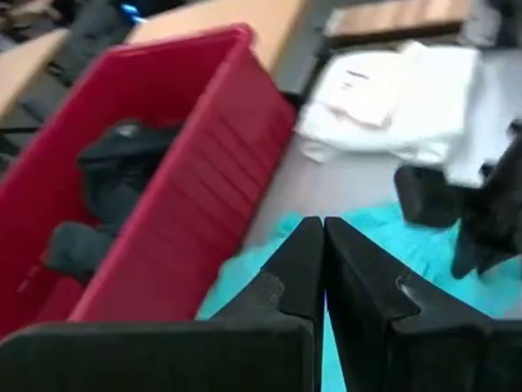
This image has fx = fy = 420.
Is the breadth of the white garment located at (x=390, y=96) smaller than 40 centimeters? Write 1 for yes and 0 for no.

1

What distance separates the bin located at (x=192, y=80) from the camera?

79.8 centimeters

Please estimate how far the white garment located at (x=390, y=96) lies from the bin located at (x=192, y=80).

37.9 centimeters

